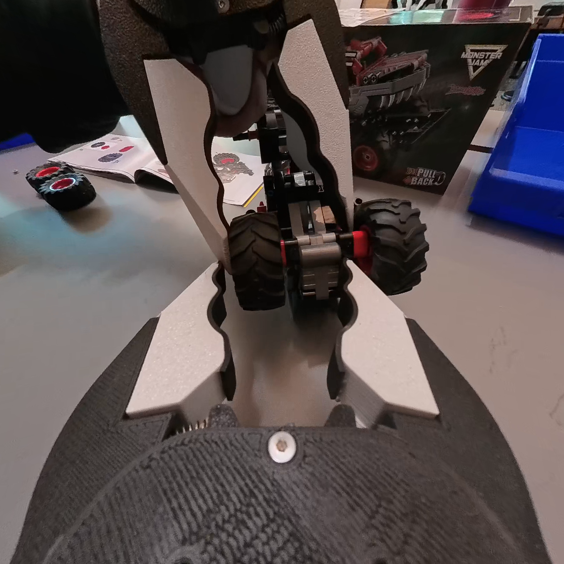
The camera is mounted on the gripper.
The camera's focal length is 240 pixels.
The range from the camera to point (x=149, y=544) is 3.8 cm.
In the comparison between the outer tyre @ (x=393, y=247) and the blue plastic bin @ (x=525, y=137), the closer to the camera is the outer tyre.
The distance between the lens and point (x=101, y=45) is 15.6 cm.
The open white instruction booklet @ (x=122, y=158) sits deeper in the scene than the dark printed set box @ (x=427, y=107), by 15.1 cm.
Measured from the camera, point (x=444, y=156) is 25.5 cm away.
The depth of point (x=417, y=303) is 19.7 cm.
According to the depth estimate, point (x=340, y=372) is 7.1 cm from the camera.
